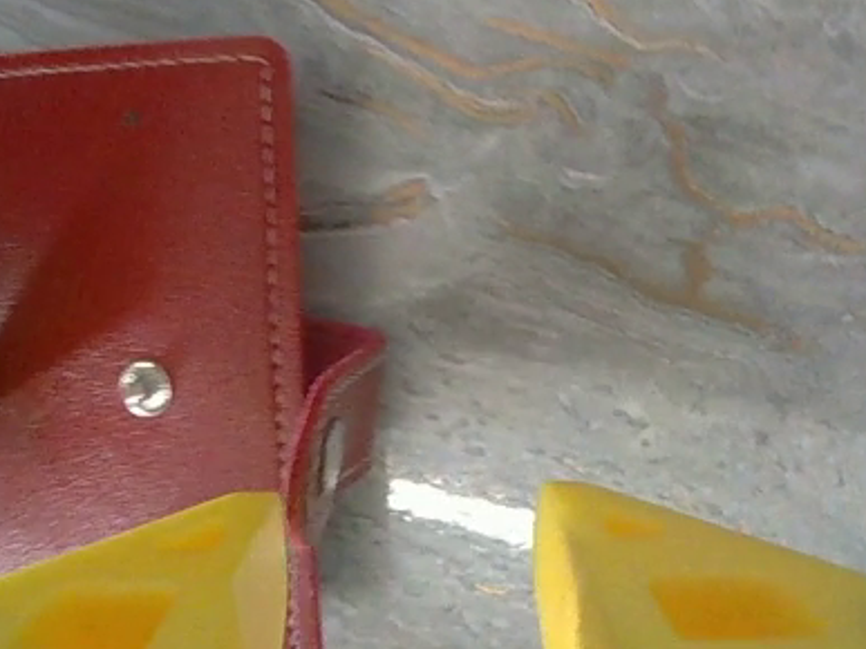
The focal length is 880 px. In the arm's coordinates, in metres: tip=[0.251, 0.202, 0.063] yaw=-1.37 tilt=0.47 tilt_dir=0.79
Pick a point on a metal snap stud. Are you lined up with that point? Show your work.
Metal snap stud: at (146, 392)
Where the gripper would land: (493, 398)
Error right in the image ≈ -0.049 m
Error up in the image ≈ 0.004 m
Image right, in the arm's axes = (cos(yaw), sin(yaw)) = (cos(-1.37), sin(-1.37)) = (0.199, -0.980)
Image up, in the arm's axes = (-sin(yaw), cos(yaw)) = (0.980, 0.199)
Move = error right × image right + error up × image up = -0.049 × (0.199, -0.980) + 0.004 × (0.980, 0.199) = (-0.006, 0.049) m
Target = tip + move = (0.251, 0.202) + (-0.006, 0.049) = (0.245, 0.251) m
Distance to move = √((-0.006)² + 0.049²) = 0.049 m
Lined up (within 0.02 m)? 0.049 ≥ 0.02, so no
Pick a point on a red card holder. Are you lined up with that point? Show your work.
Red card holder: at (101, 207)
Where the gripper would land: (493, 398)
Error right in the image ≈ -0.057 m
Error up in the image ≈ 0.033 m
Image right, in the arm's axes = (cos(yaw), sin(yaw)) = (cos(-1.37), sin(-1.37)) = (0.199, -0.980)
Image up, in the arm's axes = (-sin(yaw), cos(yaw)) = (0.980, 0.199)
Move = error right × image right + error up × image up = -0.057 × (0.199, -0.980) + 0.033 × (0.980, 0.199) = (0.021, 0.062) m
Target = tip + move = (0.251, 0.202) + (0.021, 0.062) = (0.272, 0.264) m
Distance to move = √(0.021² + 0.062²) = 0.065 m
Lined up (within 0.02 m)? 0.065 ≥ 0.02, so no
